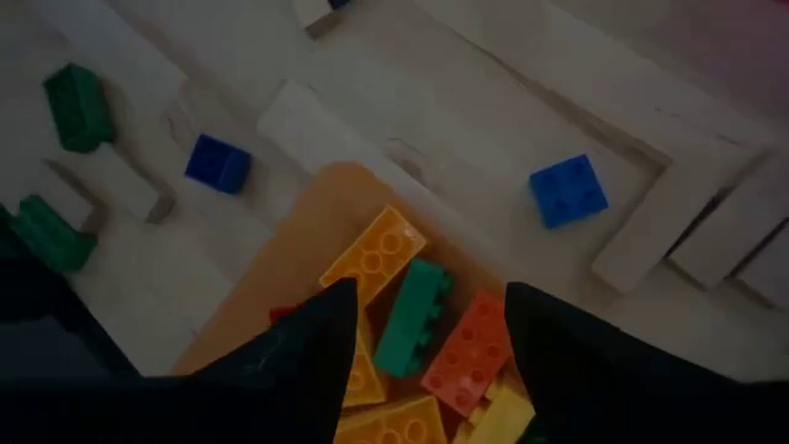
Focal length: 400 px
> If someone pokes the left side of the studded green plastic brick located at (62, 246) from the camera's perspective, does it slide farther or closer with respect to the blue brick located at (565, 186)?
closer
> Turn the picture a full 360 degrees. Is the blue brick located at (565, 186) now to the right or left of the studded green plastic brick located at (62, 246)?
right
